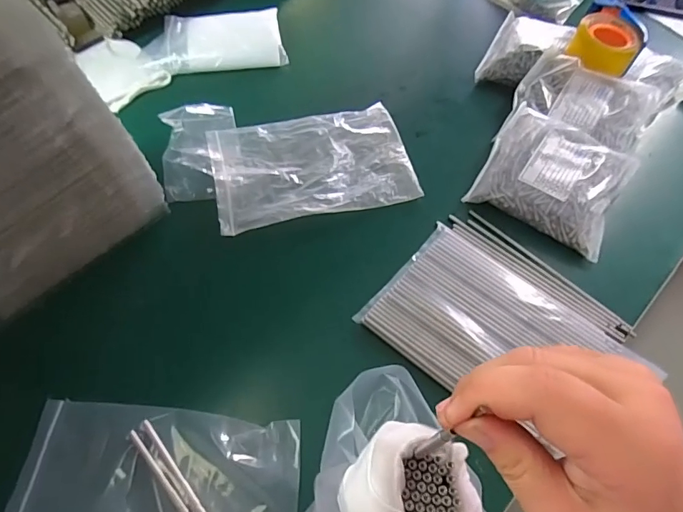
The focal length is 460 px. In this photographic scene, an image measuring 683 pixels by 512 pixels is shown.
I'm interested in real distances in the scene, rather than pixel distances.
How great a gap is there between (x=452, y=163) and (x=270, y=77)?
1.138ft

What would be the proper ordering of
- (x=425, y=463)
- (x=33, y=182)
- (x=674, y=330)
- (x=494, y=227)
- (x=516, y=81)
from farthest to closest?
(x=674, y=330)
(x=516, y=81)
(x=494, y=227)
(x=33, y=182)
(x=425, y=463)

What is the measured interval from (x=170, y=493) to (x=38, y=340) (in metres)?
0.316

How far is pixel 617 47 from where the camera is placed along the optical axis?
70.5cm

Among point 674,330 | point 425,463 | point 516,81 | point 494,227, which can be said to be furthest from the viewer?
point 674,330

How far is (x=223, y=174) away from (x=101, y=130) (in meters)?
0.191

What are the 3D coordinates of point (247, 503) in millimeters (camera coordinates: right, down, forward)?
(-98, 259, 482)

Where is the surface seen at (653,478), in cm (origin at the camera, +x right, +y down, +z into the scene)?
(9.9, 7.1, 14.7)

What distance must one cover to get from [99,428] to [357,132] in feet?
1.722

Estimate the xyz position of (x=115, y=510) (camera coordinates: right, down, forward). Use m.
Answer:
(-0.233, 0.263, 0.477)

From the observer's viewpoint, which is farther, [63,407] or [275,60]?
[275,60]

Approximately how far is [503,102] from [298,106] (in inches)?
13.19

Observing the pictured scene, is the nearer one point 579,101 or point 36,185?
point 36,185

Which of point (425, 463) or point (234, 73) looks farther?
point (234, 73)

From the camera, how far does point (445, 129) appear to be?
73.5cm

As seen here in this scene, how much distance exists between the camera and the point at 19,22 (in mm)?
410

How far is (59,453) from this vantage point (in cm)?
50.0

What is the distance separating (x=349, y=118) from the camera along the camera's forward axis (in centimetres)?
73.7

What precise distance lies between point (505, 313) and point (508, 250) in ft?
0.332

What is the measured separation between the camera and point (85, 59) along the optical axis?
2.556 feet

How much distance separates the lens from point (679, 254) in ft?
2.031

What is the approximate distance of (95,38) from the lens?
2.634 feet

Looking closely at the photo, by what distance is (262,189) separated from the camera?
0.667m
